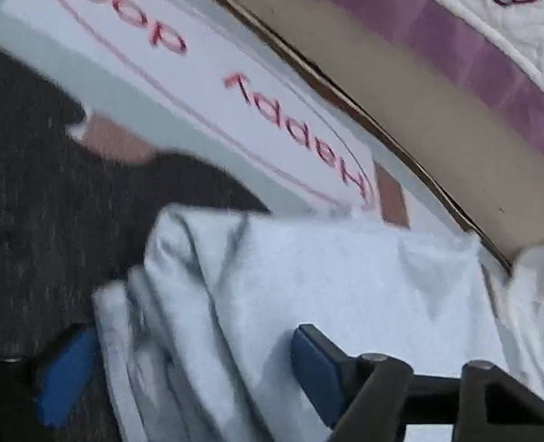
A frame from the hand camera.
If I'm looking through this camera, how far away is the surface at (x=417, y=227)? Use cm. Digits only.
42.2

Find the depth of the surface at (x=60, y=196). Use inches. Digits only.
6.9

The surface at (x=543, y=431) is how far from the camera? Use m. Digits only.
0.070

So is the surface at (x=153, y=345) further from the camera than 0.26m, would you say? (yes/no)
No

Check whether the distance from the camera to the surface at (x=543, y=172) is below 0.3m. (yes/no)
No

